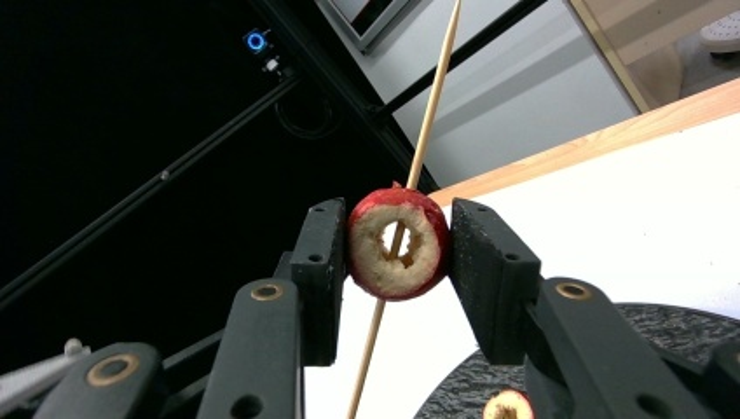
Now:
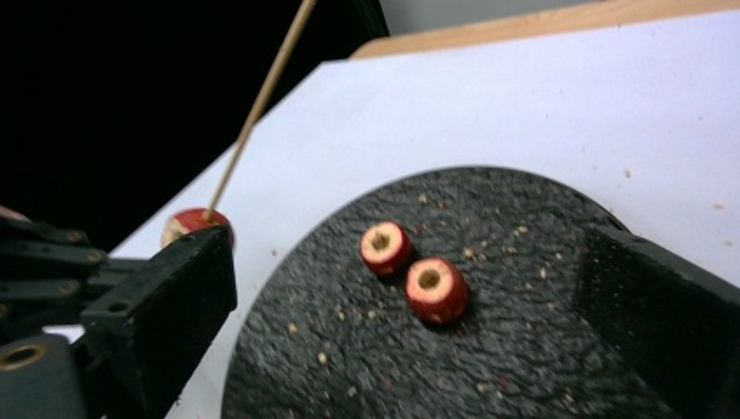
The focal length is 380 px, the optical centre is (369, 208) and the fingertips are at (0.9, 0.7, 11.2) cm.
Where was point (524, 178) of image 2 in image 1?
[656, 313]
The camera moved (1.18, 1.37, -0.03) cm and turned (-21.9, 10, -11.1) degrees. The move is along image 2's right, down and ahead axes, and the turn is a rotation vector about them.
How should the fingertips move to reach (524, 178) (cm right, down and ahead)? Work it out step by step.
Same point in image 1: (656, 313)
Lens distortion: small, but there's too little parallax to triangulate reliably
Depth ≈ 20.7 cm
Right of the camera = (x - centre x) * depth / focal length = (524 - 369) * 20.7 / 380 = 8.4 cm
Down from the camera = (y - centre y) * depth / focal length = (178 - 208) * 20.7 / 380 = -1.6 cm
From the fingertips = (right, down, depth) - fingertips = (8.4, -1.6, 20.7) - (0.9, 0.7, 11.2) = (7.5, -2.3, 9.5) cm
Between the fingers? no
